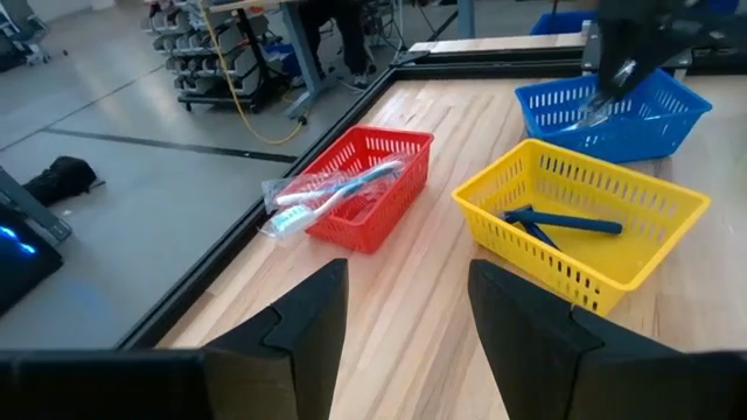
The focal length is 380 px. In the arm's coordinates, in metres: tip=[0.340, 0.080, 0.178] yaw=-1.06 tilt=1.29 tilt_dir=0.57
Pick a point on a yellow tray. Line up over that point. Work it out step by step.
Yellow tray: at (545, 176)
Spot straight below the gripper: below the image
Gap right in the image ≈ 0.130 m
Gap up in the image ≈ 0.238 m
Image right, in the arm's axes = (cos(yaw), sin(yaw)) = (cos(-1.06), sin(-1.06)) = (0.489, -0.872)
Image up, in the arm's axes = (-sin(yaw), cos(yaw)) = (0.872, 0.489)
Move = gap right * image right + gap up * image up = 0.130 * (0.489, -0.872) + 0.238 * (0.872, 0.489) = (0.271, 0.003) m
Goal = tip + move = (0.340, 0.080) + (0.271, 0.003) = (0.611, 0.083) m
Length of the move = sqrt(0.271^2 + 0.003^2) = 0.271 m
Lined up to begin with (within 0.02 m)? 0.271 >= 0.02, so no
